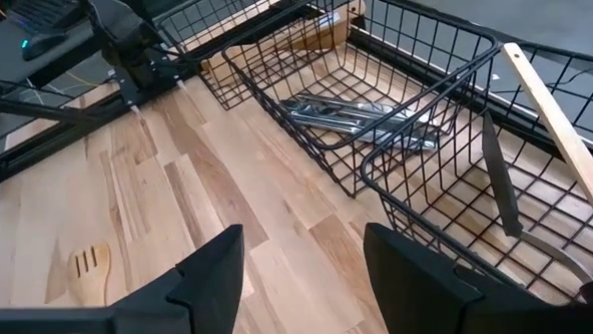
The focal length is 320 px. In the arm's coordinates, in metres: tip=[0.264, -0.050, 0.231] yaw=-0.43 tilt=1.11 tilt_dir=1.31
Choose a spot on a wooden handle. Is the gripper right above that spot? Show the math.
Wooden handle: at (574, 150)
Where the gripper would land: below the picture
Gap right in the picture ~ 0.184 m
Gap up in the picture ~ 0.126 m
Picture right, in the arm's axes = (cos(yaw), sin(yaw)) = (cos(-0.43), sin(-0.43)) = (0.909, -0.417)
Picture up, in the arm's axes = (-sin(yaw), cos(yaw)) = (0.417, 0.909)
Move = gap right * picture right + gap up * picture up = 0.184 * (0.909, -0.417) + 0.126 * (0.417, 0.909) = (0.220, 0.038) m
New position = tip + move = (0.264, -0.050) + (0.220, 0.038) = (0.484, -0.012) m
Length of the move = sqrt(0.220**2 + 0.038**2) = 0.223 m
Lined up (within 0.02 m)? 0.223 >= 0.02, so no
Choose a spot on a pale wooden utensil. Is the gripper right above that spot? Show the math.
Pale wooden utensil: at (88, 263)
Where the gripper would land: below the picture
Gap right in the picture ~ -0.364 m
Gap up in the picture ~ 0.149 m
Picture right, in the arm's axes = (cos(yaw), sin(yaw)) = (cos(-0.43), sin(-0.43)) = (0.909, -0.417)
Picture up, in the arm's axes = (-sin(yaw), cos(yaw)) = (0.417, 0.909)
Move = gap right * picture right + gap up * picture up = -0.364 * (0.909, -0.417) + 0.149 * (0.417, 0.909) = (-0.269, 0.287) m
New position = tip + move = (0.264, -0.050) + (-0.269, 0.287) = (-0.005, 0.237) m
Length of the move = sqrt((-0.269)**2 + 0.287**2) = 0.393 m
Lined up (within 0.02 m)? 0.393 >= 0.02, so no
